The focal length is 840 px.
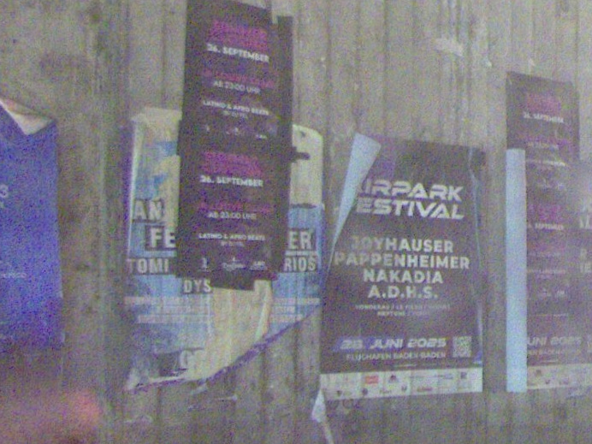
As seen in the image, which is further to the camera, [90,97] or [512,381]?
[512,381]

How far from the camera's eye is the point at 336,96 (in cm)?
283

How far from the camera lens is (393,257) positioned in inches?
113

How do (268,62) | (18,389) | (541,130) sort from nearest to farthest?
(18,389), (268,62), (541,130)

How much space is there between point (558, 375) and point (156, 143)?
1.60 metres

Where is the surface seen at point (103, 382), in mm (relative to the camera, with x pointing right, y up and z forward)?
(-521, -439, 2537)

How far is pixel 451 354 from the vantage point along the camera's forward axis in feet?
9.47

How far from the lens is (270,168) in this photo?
2705 mm

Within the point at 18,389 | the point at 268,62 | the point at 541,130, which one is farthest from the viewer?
the point at 541,130

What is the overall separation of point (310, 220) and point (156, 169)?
1.59ft

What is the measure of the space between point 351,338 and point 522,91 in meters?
1.09

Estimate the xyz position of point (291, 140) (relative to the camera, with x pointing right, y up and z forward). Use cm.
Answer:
(0, 24, 276)

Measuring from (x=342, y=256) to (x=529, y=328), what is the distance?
774 millimetres

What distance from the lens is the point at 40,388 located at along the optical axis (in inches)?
98.6

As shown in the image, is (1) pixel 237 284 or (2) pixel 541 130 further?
(2) pixel 541 130

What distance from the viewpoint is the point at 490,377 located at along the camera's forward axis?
2903 mm

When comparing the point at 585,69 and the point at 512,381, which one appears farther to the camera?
the point at 585,69

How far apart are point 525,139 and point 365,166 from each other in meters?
0.65

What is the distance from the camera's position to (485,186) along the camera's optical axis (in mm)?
2992

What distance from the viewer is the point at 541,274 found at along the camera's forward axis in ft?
9.95

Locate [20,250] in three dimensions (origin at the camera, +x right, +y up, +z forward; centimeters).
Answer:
(-72, -8, 256)

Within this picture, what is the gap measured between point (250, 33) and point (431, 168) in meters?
0.72

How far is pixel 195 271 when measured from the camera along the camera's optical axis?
104 inches
